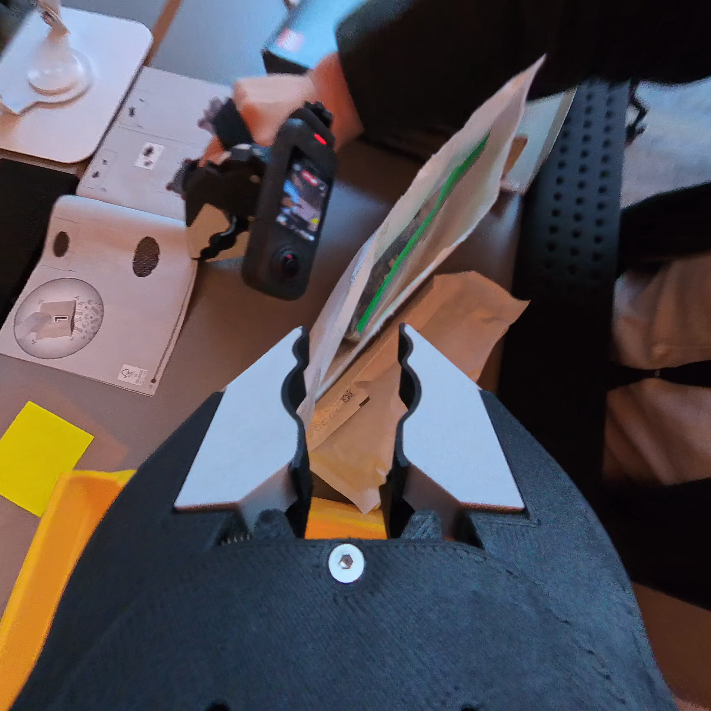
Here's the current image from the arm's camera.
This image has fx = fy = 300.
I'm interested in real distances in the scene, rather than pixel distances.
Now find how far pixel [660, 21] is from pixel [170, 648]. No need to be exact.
37 centimeters.

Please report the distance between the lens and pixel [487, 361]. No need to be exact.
31 centimeters.

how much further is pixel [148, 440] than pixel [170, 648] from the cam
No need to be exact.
25 centimeters.

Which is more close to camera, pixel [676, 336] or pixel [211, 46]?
Pixel [676, 336].

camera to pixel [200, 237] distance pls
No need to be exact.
27 centimeters.

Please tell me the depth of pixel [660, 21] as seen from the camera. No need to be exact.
19 centimeters.

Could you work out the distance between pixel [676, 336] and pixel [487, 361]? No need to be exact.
19 centimeters.

